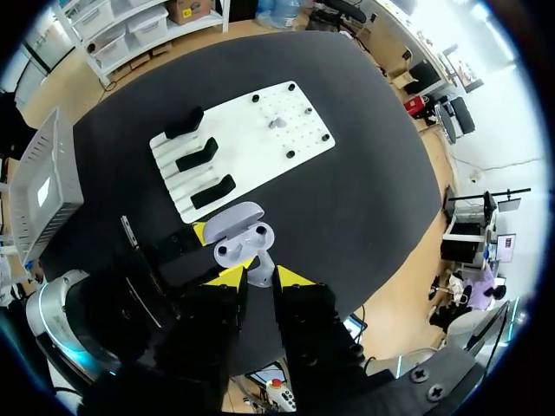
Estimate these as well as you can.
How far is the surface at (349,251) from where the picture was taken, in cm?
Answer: That's 31.5 cm.
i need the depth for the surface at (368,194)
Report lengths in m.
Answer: The camera is 0.331 m from the surface at (368,194).
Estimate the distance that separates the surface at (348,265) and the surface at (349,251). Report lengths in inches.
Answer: ~1.1 in
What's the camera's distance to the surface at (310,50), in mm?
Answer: Approximately 332 mm.
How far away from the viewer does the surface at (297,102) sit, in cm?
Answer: I'd estimate 30.6 cm.
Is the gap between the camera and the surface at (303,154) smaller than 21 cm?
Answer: Nope.
